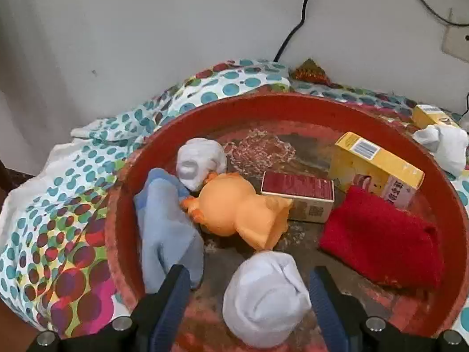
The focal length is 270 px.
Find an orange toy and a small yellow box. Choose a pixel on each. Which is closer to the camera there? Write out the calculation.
Orange toy: at (226, 206), depth ≈ 20.4 cm
Small yellow box: at (362, 164), depth ≈ 23.0 cm
Compare the depths: 20.4 < 23.0
Answer: orange toy
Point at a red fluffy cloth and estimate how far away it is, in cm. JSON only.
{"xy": [394, 248], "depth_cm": 18.0}
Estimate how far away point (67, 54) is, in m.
0.520
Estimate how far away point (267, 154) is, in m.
0.306
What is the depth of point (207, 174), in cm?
23.9
